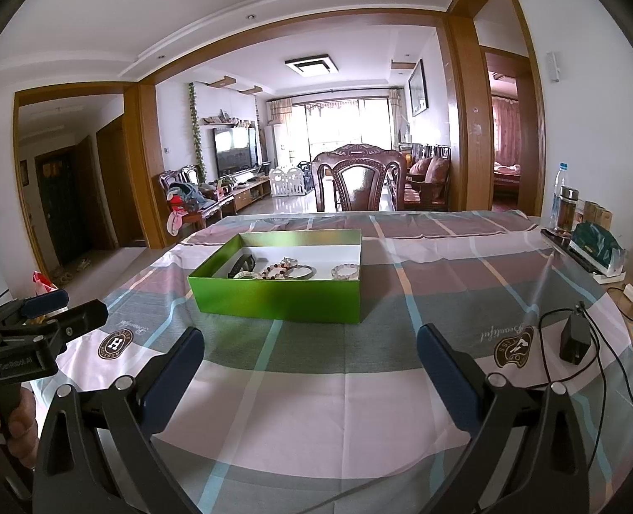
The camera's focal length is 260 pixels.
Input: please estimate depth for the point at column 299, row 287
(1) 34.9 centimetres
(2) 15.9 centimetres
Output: (1) 34.9 centimetres
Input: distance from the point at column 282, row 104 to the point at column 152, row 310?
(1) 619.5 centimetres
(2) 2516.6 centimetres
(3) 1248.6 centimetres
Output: (1) 619.5 centimetres
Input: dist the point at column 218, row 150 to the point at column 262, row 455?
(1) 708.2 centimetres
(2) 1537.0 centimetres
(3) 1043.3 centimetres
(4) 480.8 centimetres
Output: (4) 480.8 centimetres
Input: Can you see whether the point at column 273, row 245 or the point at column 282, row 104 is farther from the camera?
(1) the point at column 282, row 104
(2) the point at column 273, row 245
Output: (1) the point at column 282, row 104
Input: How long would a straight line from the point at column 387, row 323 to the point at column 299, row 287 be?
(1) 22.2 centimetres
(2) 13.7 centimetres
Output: (2) 13.7 centimetres
